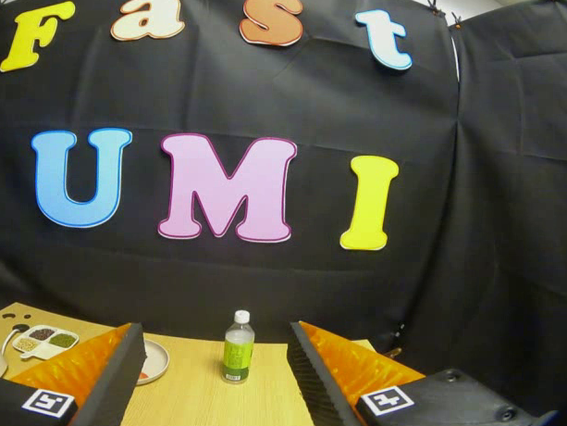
Input: is the surface at (442,214) more distant from the lens than the round plate at pixel (154,362)
Return a boolean.
Output: True
Input: If I'm looking through this camera, how far away is the small bottle at pixel (238,347) in inches? Reply in plain English.
Output: That's 21.5 inches.
Input: Based on this photo, what's the distance between the round plate at pixel (154,362) and the surface at (201,143) in inches? Reply in plain English.
Output: 25.8 inches
